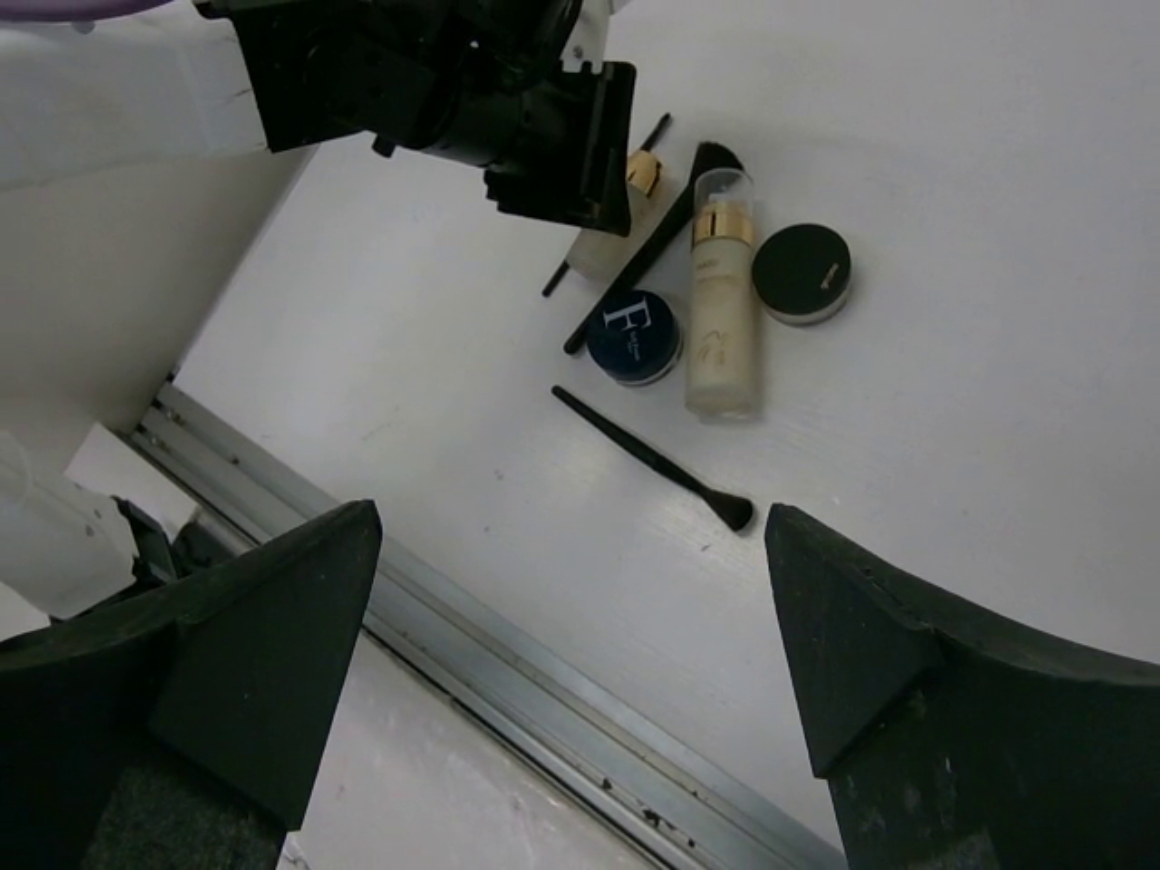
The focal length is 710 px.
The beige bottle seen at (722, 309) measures 3.8 centimeters across.
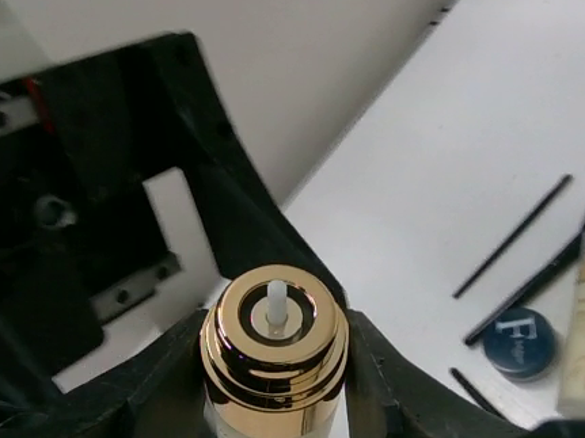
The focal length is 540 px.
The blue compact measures 6.1 centimeters across.
